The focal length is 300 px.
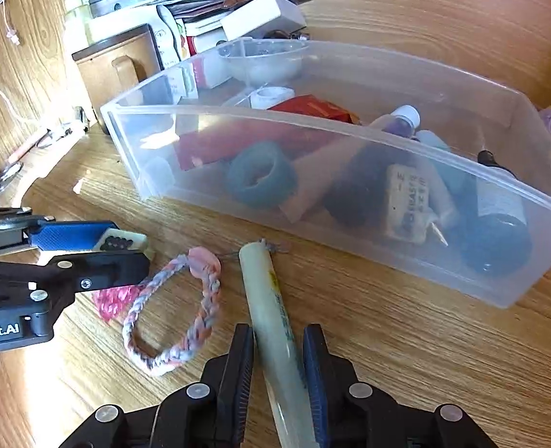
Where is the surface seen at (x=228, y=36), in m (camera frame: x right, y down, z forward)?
(-0.052, -0.218, 0.291)

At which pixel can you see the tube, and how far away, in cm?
(276,340), 11.4 cm

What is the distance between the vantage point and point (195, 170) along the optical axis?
0.161 m

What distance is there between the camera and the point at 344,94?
24.4 cm

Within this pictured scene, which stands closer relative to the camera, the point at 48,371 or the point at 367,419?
the point at 367,419

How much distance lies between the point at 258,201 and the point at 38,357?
0.533ft

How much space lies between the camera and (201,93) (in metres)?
0.226

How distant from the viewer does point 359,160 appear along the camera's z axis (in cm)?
10.9

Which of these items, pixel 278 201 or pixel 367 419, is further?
pixel 278 201

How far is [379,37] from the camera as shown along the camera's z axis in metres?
0.286

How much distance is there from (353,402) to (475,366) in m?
0.083

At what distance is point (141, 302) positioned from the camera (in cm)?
13.7

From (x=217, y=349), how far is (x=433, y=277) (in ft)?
0.368

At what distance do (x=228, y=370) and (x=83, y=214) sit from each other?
0.637ft

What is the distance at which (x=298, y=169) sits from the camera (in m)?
0.128

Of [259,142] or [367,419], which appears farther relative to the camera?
[259,142]

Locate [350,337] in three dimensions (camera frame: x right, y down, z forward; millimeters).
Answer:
(34, 50, 123)

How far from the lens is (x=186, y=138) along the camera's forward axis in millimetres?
144
